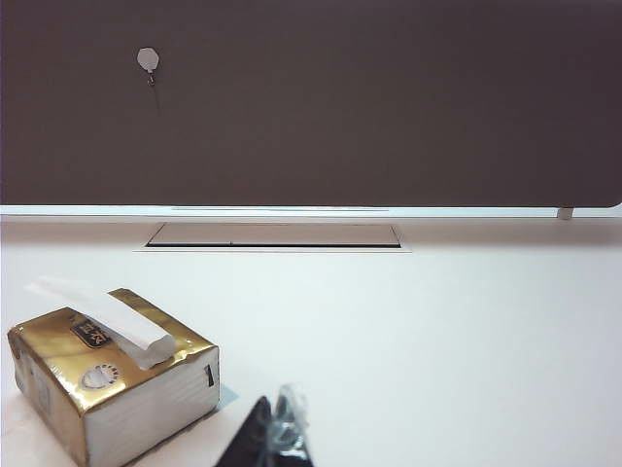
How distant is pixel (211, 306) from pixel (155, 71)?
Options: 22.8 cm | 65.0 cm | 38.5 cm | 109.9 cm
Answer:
38.5 cm
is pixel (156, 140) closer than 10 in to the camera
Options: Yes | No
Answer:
No
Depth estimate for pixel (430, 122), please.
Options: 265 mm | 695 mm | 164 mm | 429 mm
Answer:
695 mm
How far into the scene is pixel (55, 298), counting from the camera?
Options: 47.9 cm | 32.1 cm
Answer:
32.1 cm
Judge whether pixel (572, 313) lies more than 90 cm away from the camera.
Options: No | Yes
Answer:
No
